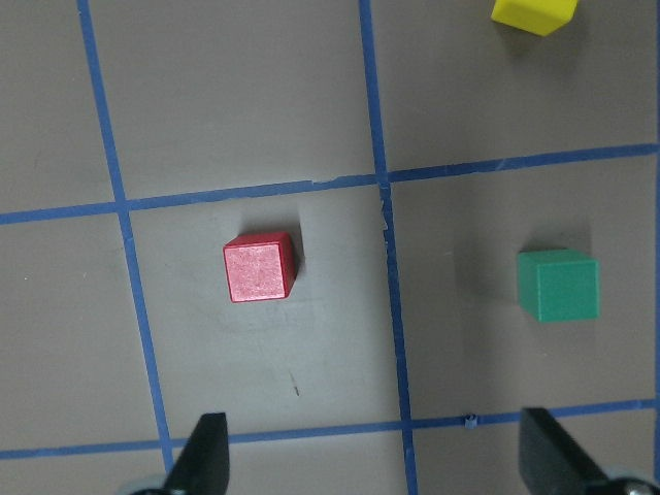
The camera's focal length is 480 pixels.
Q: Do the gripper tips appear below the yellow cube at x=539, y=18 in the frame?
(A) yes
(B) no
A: A
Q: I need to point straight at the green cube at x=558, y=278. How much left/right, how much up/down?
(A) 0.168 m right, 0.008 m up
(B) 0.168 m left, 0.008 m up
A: A
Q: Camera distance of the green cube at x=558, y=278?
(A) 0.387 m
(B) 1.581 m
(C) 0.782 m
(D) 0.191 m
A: A
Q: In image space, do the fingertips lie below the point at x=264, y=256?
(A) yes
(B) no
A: A
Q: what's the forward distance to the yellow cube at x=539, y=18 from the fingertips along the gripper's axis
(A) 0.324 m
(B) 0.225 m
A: B
